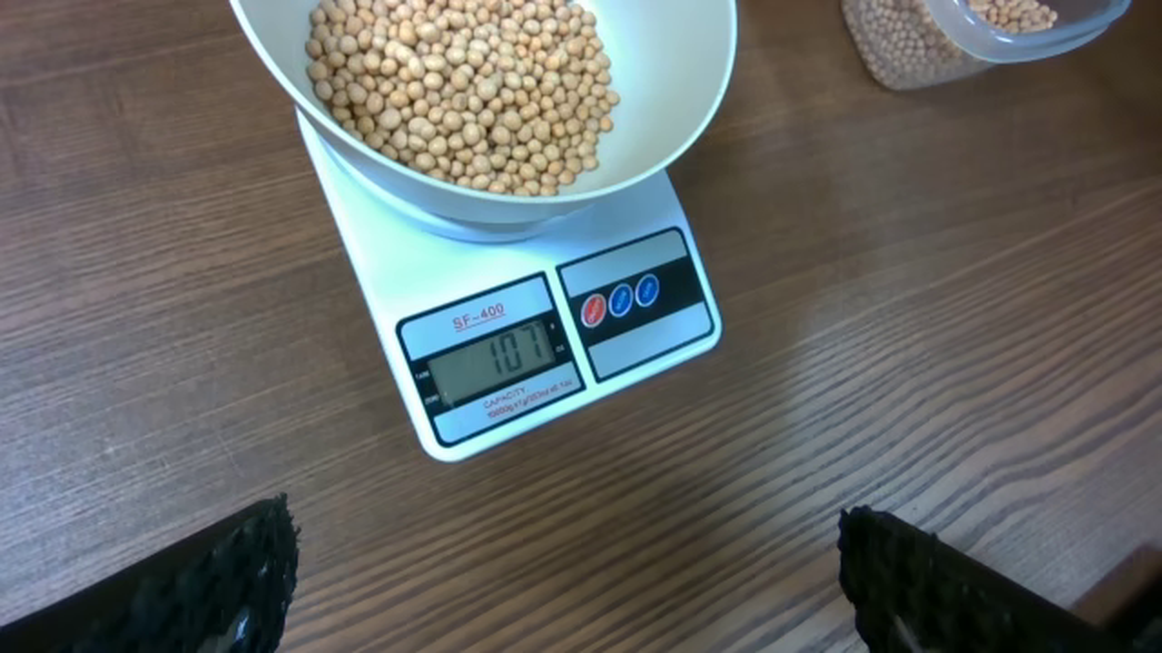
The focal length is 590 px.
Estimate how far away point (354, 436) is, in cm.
24.4
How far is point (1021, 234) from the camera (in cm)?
39.1
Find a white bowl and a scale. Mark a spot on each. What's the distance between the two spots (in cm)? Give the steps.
White bowl: pixel (672, 37), depth ≈ 23.9 cm
Scale: pixel (534, 316), depth ≈ 25.7 cm
Offset in the image plane ≈ 12.7 cm
Depth offset = 25.7 - 23.9 = 1.8 cm
Distance = √(offset in the image plane² + depth offset²) = √(12.7² + 1.8²) = 12.8 cm
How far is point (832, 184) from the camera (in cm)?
34.8
